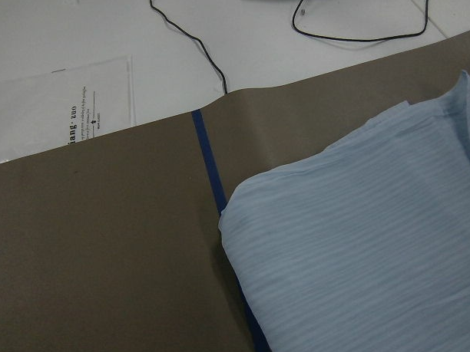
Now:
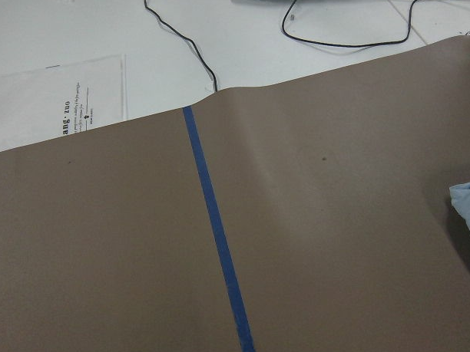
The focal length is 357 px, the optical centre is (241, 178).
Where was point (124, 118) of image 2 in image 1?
[132, 123]
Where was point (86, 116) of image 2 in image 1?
[93, 121]
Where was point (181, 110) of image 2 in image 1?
[190, 114]
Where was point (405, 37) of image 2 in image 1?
[423, 29]
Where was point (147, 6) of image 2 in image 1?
[153, 5]
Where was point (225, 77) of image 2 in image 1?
[234, 77]
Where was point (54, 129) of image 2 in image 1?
[61, 136]
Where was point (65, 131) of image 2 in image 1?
[72, 137]
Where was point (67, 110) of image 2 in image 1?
[73, 116]
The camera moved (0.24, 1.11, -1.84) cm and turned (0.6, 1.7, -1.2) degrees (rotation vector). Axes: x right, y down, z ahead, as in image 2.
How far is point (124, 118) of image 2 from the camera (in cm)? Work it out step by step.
Match in image 1: (132, 123)
Lens distortion: small
Without the rotation = (132, 123) rotated by (-0.6, -1.7, 1.2) degrees = (122, 124)
Parallax in y = 124 - 118 = 6 px, too small to triangulate
Depth by eye ≈ 54.2 cm
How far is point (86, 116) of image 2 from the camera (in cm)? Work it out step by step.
Match in image 1: (93, 121)
Lens distortion: small
Without the rotation = (93, 121) rotated by (-0.6, -1.7, 1.2) degrees = (82, 121)
Parallax in y = 121 - 116 = 5 px, too small to triangulate
Depth by eye ≈ 54.8 cm
